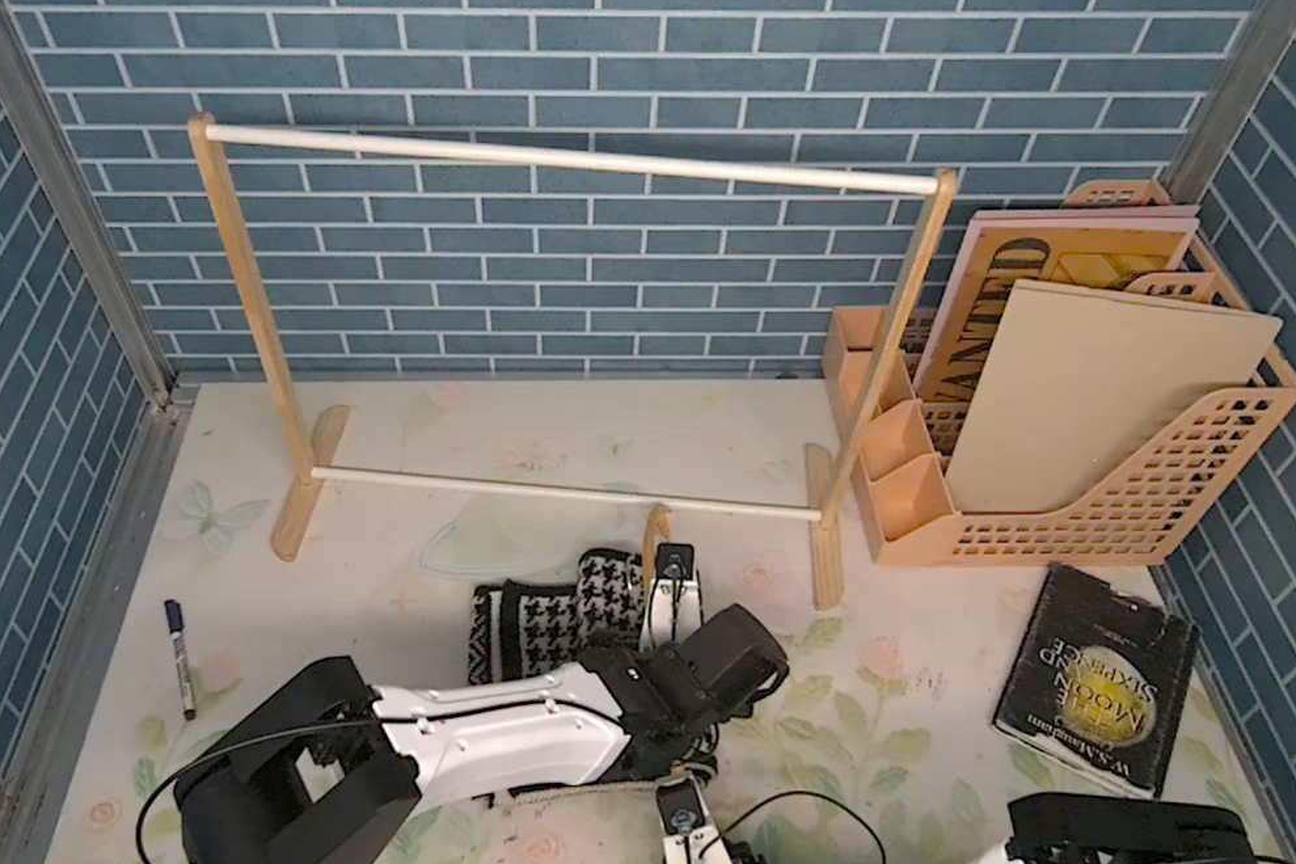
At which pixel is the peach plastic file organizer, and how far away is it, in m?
(1086, 403), 0.954 m
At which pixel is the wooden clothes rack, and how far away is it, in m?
(316, 452), 1.120 m
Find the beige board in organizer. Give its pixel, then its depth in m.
(1083, 369), 0.928 m
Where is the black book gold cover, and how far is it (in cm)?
(1098, 675), 95.7 cm
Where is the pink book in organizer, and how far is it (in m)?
(1000, 249), 0.969 m
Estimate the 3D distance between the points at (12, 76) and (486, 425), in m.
0.606
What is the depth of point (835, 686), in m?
0.969
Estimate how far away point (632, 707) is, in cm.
63.0
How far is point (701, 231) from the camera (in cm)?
110.2
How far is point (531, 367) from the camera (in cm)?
124.6
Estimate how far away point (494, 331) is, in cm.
122.2
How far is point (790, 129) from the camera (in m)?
1.005
